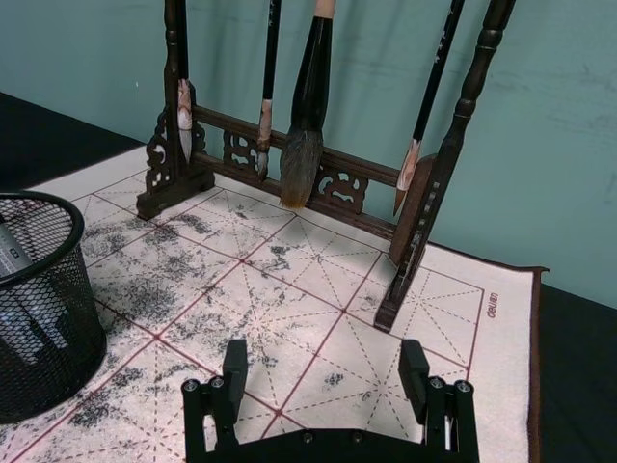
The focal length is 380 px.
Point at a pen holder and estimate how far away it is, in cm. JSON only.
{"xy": [43, 319], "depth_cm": 18.8}
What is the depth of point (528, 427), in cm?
23.8
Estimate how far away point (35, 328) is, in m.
0.19
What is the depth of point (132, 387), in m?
0.23
